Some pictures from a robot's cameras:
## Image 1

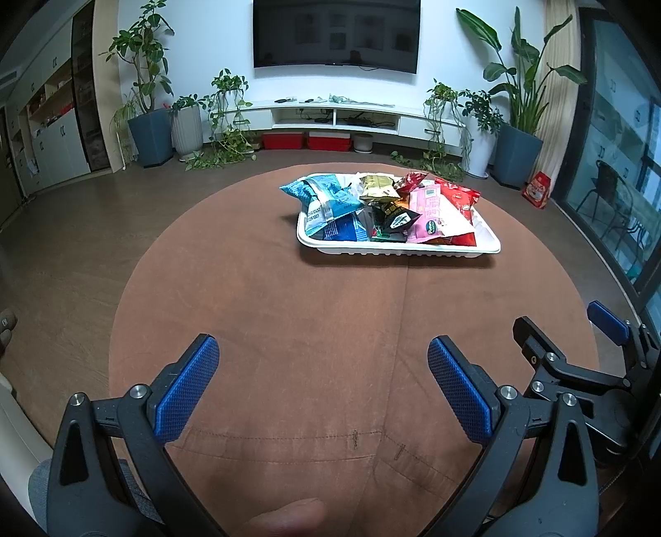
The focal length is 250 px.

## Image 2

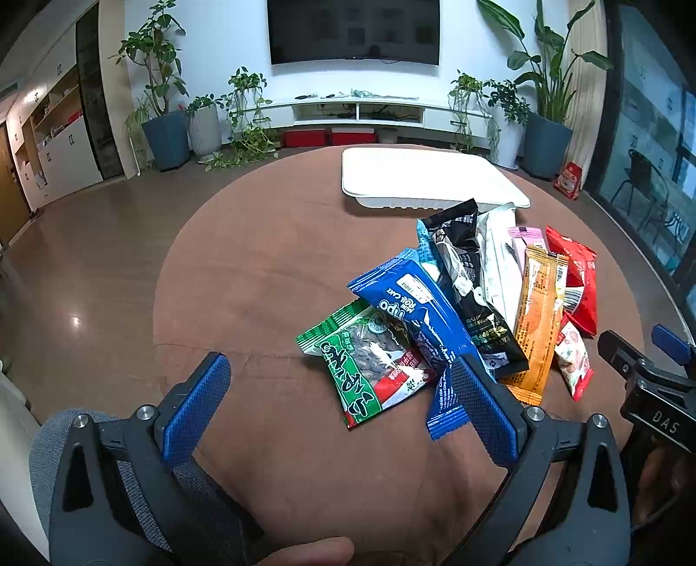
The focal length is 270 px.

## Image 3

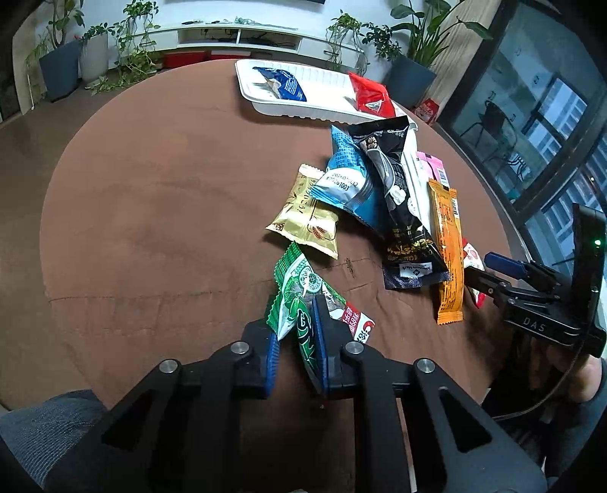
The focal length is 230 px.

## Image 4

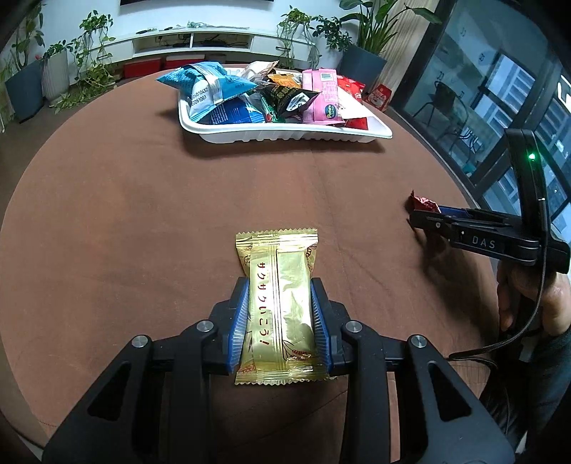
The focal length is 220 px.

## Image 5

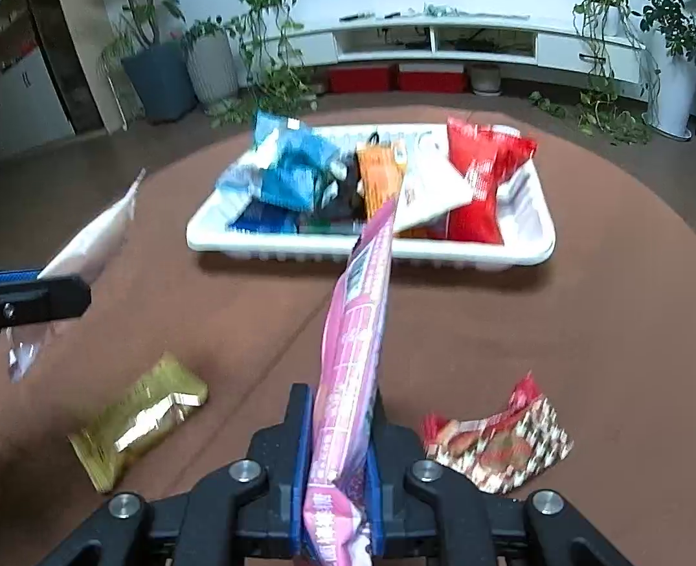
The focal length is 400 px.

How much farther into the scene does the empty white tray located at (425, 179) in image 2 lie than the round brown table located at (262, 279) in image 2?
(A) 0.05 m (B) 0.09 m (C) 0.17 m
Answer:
C
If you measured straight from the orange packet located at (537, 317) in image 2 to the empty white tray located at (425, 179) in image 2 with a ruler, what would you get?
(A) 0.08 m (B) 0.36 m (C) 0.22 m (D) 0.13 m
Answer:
B
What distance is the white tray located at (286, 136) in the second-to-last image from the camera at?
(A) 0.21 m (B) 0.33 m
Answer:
A
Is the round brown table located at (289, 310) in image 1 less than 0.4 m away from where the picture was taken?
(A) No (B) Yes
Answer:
B
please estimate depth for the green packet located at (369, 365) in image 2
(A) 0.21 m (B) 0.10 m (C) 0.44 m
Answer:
A
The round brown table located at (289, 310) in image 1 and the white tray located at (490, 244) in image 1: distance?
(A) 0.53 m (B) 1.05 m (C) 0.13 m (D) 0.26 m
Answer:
D
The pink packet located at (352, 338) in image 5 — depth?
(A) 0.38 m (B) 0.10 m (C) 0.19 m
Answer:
B
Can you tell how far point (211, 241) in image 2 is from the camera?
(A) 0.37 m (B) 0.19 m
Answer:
A
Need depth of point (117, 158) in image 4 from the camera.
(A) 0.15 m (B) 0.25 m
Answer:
A
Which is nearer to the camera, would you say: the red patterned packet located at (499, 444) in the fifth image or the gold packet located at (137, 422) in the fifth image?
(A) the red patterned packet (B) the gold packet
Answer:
A
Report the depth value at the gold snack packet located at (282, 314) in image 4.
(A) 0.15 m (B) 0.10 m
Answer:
B
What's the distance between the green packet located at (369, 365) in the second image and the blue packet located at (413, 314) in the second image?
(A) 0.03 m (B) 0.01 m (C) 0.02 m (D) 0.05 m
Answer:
D
